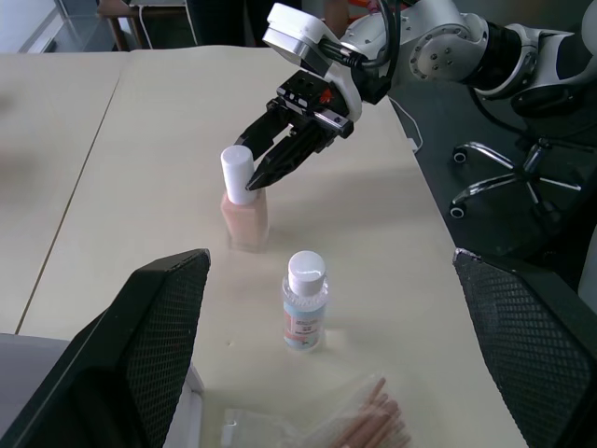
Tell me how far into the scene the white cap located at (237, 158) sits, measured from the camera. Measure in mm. 272 millimetres
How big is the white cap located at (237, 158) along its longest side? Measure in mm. 46 millimetres
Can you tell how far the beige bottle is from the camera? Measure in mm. 298 millimetres
